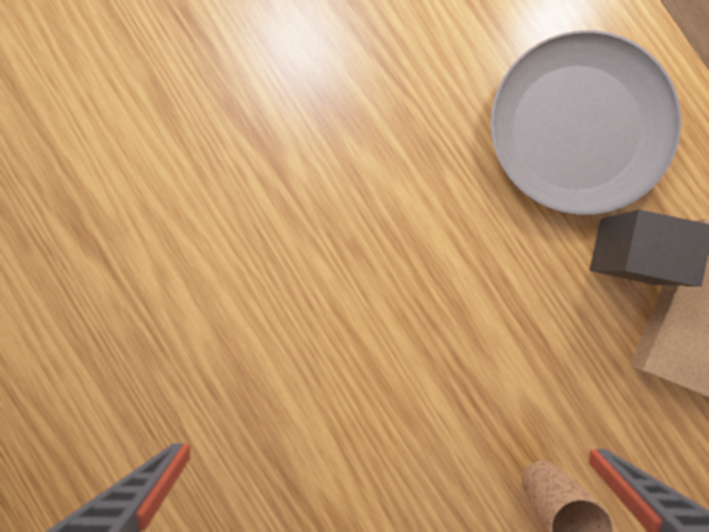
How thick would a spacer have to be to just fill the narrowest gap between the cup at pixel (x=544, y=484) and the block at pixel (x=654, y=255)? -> About 0.18 m
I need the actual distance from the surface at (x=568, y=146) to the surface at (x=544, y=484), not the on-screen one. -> About 0.31 m
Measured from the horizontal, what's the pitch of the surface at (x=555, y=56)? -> About 28°
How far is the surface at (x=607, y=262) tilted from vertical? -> About 0°
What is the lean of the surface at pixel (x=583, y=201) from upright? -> About 59°
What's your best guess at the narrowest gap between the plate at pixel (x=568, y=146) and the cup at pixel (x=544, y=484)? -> About 0.23 m
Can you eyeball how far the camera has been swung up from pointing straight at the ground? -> About 3°
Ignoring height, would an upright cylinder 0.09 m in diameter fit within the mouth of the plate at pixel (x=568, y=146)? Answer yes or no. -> Yes
